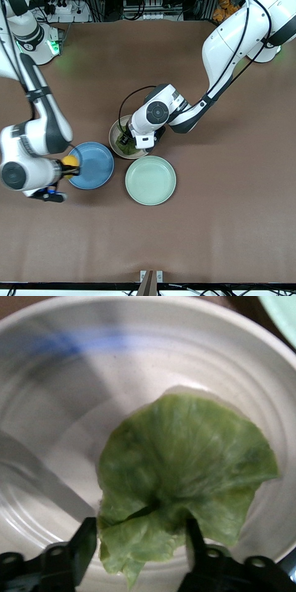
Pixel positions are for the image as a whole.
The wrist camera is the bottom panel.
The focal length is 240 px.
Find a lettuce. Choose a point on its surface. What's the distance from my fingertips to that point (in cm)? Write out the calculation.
Where the fingertips would meet: pixel (141, 536), depth ≈ 16.4 cm
Lettuce: pixel (182, 481), depth ≈ 12.6 cm
Ahead = object depth − fingertip depth = 12.6 − 16.4 = -3.8 cm
Right of the fingertips ≈ 2.4 cm
Down from the fingertips ≈ -4.4 cm
Distance = √(ahead² + right² + down²) = √((-3.8)² + 2.4² + (-4.4)²) = 6.3 cm
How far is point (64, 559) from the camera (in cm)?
10.8
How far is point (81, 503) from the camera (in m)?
0.15
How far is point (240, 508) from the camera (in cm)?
14.7
